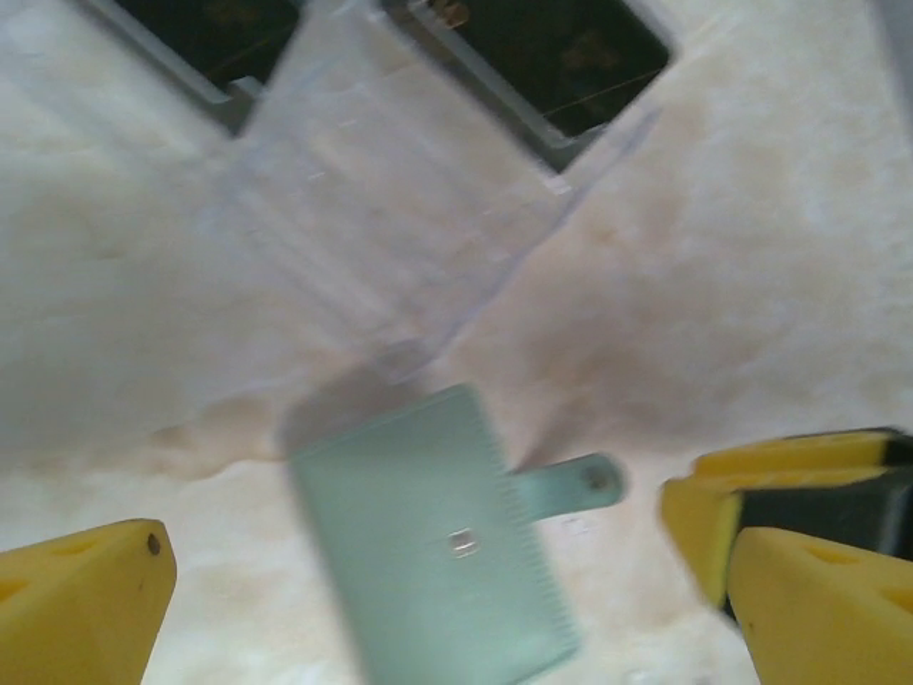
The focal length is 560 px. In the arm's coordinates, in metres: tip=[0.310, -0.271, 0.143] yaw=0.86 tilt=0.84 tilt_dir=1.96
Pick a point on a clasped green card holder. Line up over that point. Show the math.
Clasped green card holder: pixel (422, 520)
Where the gripper would land: (291, 526)
Offset right in the image ≈ 0.041 m
Offset up in the image ≈ 0.003 m
Image right, in the arm's axes = (cos(yaw), sin(yaw)) = (cos(0.86), sin(0.86)) = (0.652, 0.758)
Image up, in the arm's axes = (-sin(yaw), cos(yaw)) = (-0.758, 0.652)
Move = offset right × image right + offset up × image up = 0.041 × (0.652, 0.758) + 0.003 × (-0.758, 0.652) = (0.024, 0.033) m
Target = tip + move = (0.310, -0.271) + (0.024, 0.033) = (0.334, -0.238) m
Distance to move = √(0.024² + 0.033²) = 0.041 m
Already lined up (within 0.02 m)? 0.041 ≥ 0.02, so no
